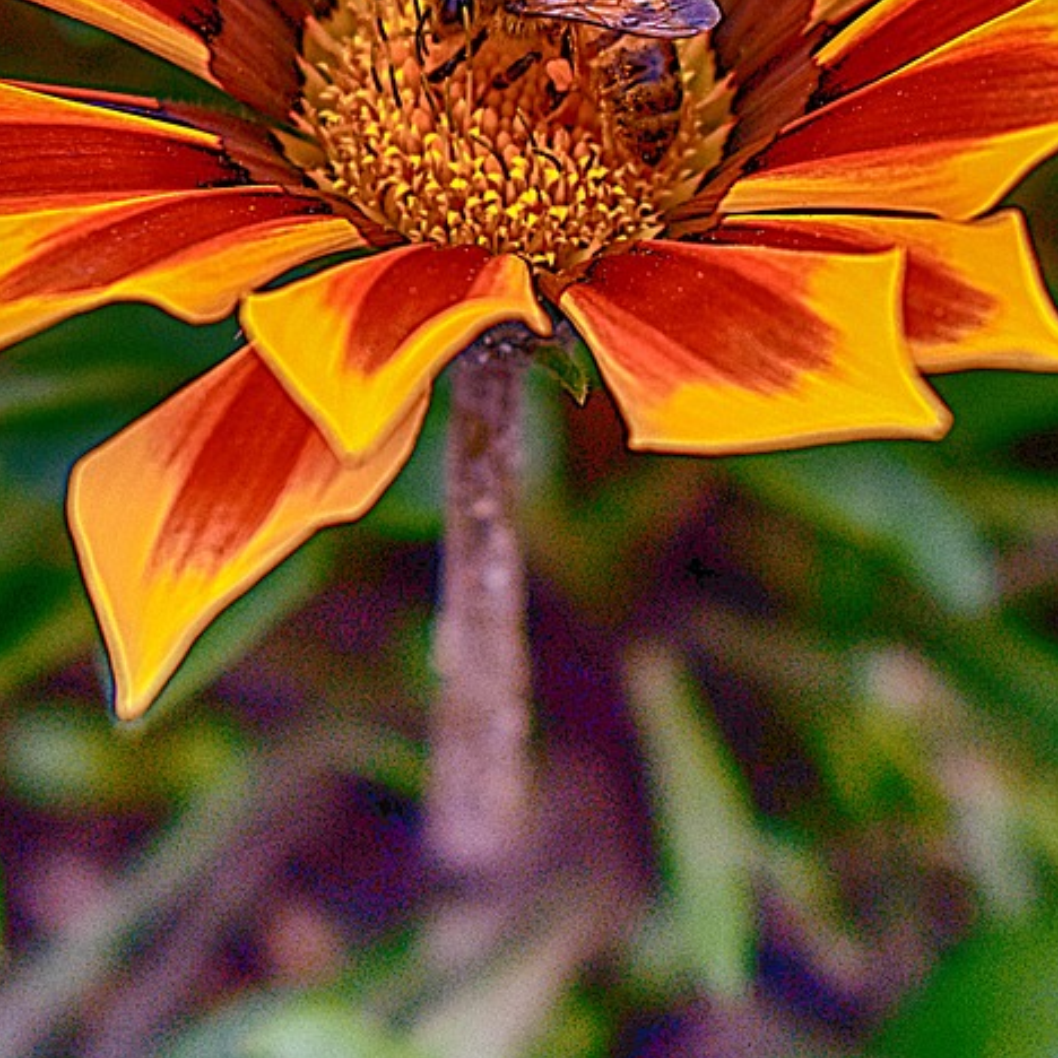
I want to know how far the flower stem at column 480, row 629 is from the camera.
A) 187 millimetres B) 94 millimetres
A

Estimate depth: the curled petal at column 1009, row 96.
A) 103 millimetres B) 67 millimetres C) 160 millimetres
C

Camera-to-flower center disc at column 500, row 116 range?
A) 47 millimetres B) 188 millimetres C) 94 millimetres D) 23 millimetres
B

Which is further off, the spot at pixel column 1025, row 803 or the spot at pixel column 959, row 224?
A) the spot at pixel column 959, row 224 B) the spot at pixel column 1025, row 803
B

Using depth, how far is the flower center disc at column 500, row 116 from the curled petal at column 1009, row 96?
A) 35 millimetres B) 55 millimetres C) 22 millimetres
A

